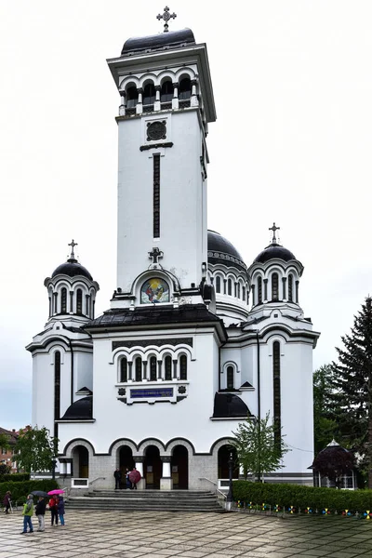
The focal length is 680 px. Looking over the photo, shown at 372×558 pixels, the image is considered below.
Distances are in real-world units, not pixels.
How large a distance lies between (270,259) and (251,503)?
1531cm

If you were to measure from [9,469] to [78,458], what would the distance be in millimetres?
35263

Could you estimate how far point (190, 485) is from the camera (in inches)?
1130

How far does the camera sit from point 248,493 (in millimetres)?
24156

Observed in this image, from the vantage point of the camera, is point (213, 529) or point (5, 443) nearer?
point (213, 529)

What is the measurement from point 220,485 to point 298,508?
5963mm

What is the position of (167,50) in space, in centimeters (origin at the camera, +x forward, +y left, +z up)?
(3444, 92, 1159)

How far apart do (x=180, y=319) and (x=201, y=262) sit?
4243 millimetres

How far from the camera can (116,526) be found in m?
20.3

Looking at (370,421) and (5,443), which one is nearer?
(370,421)

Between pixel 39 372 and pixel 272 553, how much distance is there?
23.6m

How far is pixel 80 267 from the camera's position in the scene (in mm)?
38781

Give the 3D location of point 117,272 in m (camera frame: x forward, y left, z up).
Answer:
(33.41, 3.37, 0.30)

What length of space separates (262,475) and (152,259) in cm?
1125

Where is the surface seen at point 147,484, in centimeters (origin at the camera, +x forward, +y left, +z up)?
(3030, 172, -916)

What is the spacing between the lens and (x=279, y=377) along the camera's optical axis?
3350 cm

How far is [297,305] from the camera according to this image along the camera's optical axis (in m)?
36.3

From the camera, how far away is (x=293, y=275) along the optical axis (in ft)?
120

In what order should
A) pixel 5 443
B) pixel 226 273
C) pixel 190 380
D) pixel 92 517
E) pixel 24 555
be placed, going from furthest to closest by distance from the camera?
1. pixel 5 443
2. pixel 226 273
3. pixel 190 380
4. pixel 92 517
5. pixel 24 555

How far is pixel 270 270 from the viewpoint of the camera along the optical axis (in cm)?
3619

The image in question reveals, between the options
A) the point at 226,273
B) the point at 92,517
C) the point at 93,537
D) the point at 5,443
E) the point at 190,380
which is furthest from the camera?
the point at 5,443

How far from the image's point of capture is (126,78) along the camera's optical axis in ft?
115

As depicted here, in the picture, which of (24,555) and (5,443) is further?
(5,443)
